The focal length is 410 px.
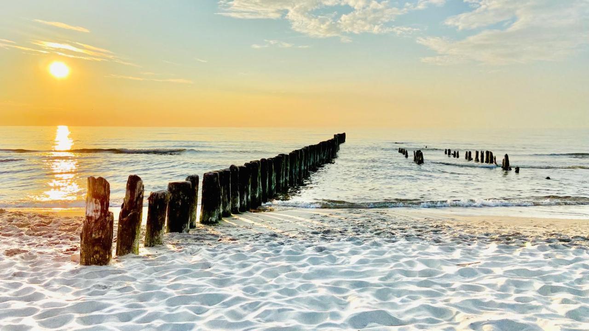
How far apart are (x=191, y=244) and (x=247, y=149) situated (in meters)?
39.5

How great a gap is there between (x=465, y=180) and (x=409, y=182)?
3.19 meters

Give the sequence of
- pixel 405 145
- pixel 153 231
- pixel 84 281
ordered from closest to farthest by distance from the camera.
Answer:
pixel 84 281
pixel 153 231
pixel 405 145

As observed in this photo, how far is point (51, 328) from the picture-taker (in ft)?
10.9

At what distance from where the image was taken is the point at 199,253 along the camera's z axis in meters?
5.61

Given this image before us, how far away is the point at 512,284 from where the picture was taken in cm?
431

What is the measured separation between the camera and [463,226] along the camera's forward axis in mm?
7961

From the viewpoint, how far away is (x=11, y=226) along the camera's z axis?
7.34 metres

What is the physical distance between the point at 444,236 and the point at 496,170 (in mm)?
18242

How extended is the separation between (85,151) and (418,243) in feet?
132

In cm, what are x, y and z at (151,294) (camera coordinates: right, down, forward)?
(-142, 128, 407)

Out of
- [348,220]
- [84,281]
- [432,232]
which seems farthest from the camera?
[348,220]

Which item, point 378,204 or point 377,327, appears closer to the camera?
point 377,327

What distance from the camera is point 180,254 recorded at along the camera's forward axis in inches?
219

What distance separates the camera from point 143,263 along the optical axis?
203 inches

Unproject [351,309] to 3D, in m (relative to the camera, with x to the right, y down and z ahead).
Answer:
(0.52, 1.31, 3.74)

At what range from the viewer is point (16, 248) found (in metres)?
5.79

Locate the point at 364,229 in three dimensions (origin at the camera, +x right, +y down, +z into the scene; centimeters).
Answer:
(130, 119, 765)

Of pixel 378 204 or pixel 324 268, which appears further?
pixel 378 204

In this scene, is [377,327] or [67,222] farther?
[67,222]

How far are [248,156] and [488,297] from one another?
1342 inches

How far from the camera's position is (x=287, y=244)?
6230 mm

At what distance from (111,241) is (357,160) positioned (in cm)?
2436
